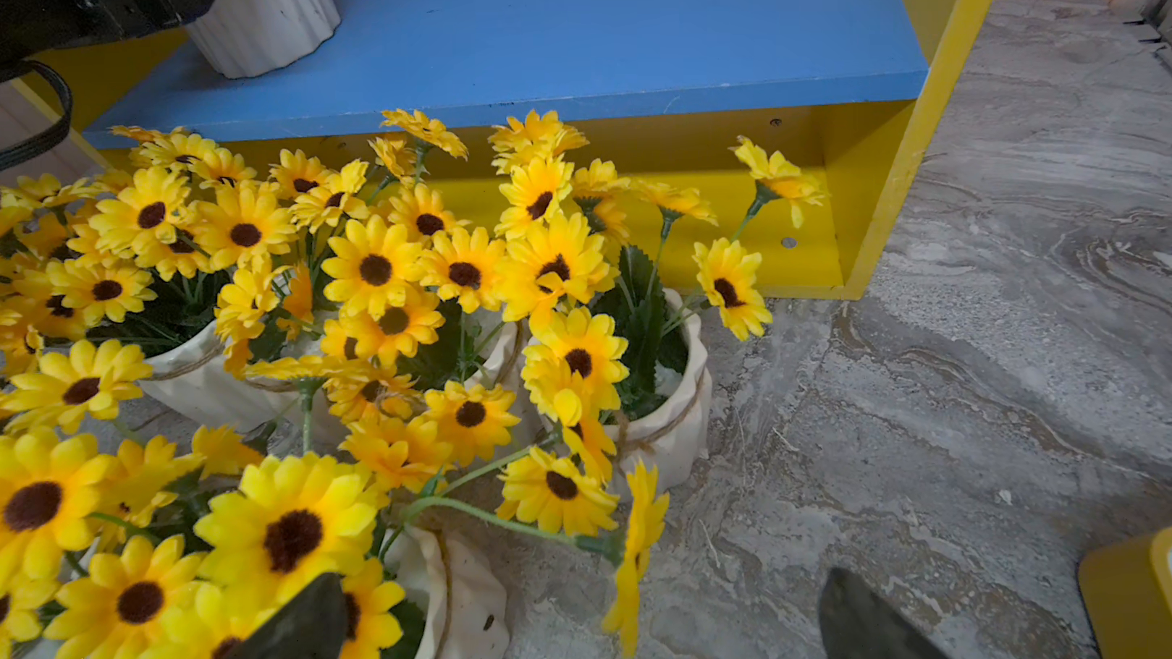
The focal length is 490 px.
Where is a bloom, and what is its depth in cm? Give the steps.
Pixel: (727, 264)
Endpoints: (723, 238), (742, 340)
Span in pixels = √((742 − 723)² + (340 − 238)²) = 104 px
True span ≈ 3.9 cm
Distance from the camera = focal length × true span ÷ span in pixels = 490 × 3.9 ÷ 104 = 18.4 cm
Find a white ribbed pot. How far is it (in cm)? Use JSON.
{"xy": [268, 19], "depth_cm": 30.6}
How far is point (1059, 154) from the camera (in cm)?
35.3
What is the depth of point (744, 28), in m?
0.25
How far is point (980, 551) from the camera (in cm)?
22.8
